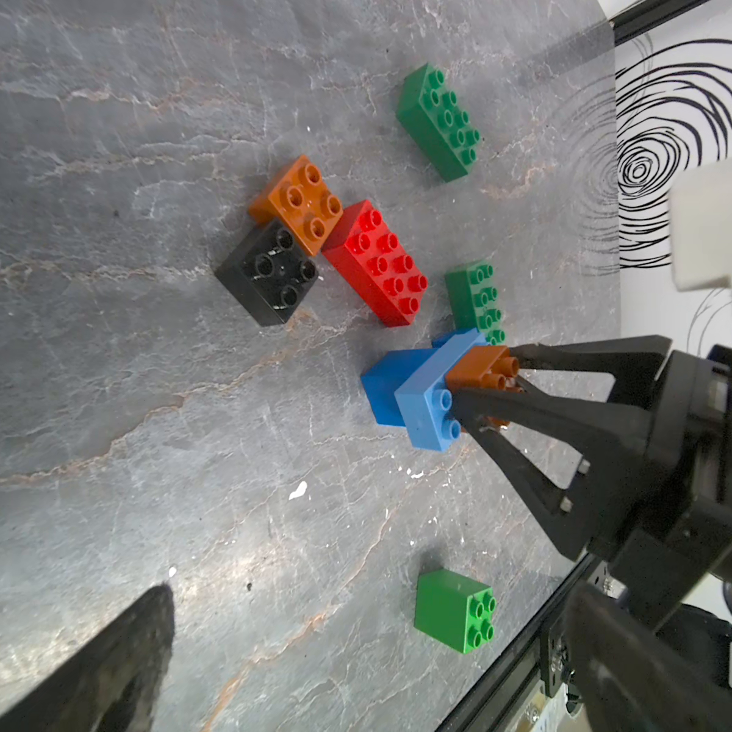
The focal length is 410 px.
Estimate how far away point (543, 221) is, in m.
0.437
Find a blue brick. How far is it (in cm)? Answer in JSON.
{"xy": [421, 394], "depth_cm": 19.6}
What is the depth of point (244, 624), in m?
0.186
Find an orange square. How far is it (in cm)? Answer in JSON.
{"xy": [295, 199], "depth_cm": 18.3}
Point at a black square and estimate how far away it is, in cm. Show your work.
Pixel: (267, 272)
Edge pixels: (239, 302), (300, 247)
Span in pixels = √((300 − 239)² + (302 − 247)²) = 82 px
Actual span ≈ 3.5 cm
Depth = focal length × actual span ÷ span in pixels = 410 × 3.5 ÷ 82 = 17.5 cm
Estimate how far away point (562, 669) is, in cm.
42.0
